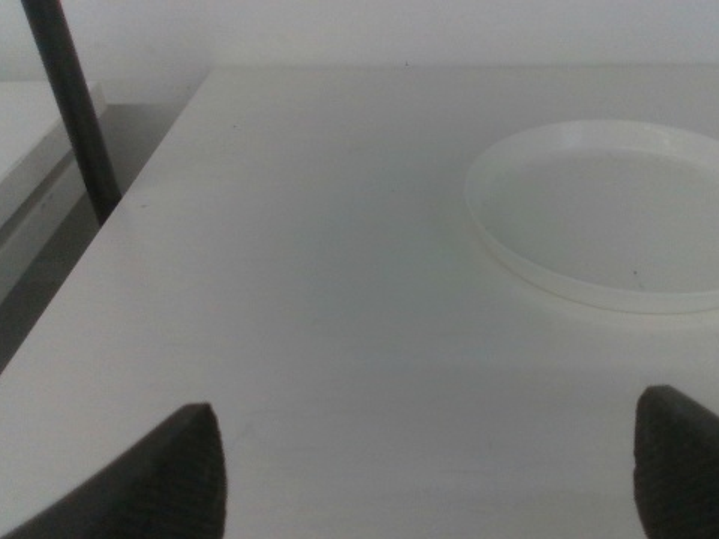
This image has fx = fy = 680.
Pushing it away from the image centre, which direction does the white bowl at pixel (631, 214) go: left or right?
right
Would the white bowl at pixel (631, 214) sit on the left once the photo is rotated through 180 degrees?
yes
